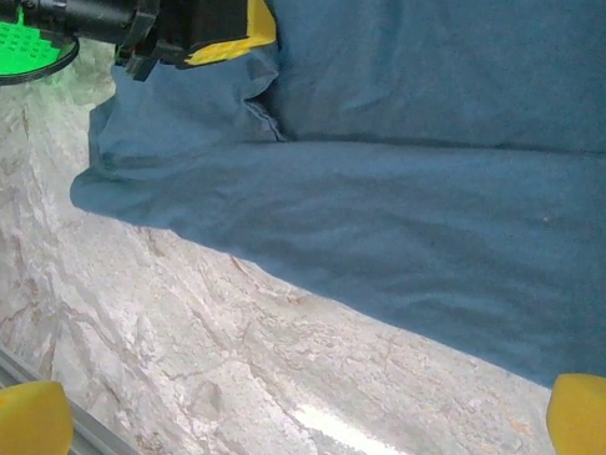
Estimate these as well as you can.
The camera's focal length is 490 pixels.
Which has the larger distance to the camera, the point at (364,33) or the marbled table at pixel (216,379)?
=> The marbled table at pixel (216,379)
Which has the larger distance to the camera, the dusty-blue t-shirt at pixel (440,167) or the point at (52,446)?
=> The dusty-blue t-shirt at pixel (440,167)
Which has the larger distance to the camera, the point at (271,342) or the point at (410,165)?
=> The point at (271,342)
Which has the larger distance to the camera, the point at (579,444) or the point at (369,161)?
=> The point at (369,161)
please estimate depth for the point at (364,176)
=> Approximately 31.4 cm
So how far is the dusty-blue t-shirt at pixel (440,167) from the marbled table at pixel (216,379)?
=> Approximately 22.8 cm
